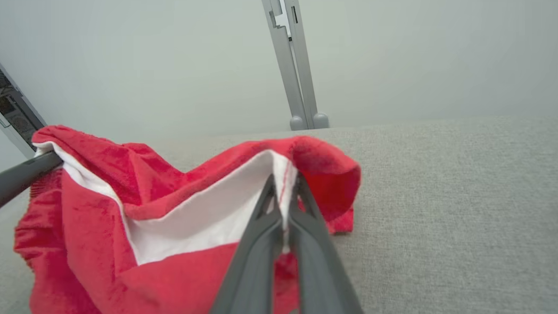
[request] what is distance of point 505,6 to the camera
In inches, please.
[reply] About 18.9 inches from the camera.
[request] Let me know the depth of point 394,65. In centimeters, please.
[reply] It's about 59.0 centimeters away.
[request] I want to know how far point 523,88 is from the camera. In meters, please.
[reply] It's about 0.551 meters away.
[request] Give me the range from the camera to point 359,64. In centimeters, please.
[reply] 60.9 centimeters from the camera.
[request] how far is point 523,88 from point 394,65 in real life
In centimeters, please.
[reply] Somewhere around 27.3 centimeters.
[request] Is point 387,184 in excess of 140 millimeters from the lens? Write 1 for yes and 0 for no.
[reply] 1
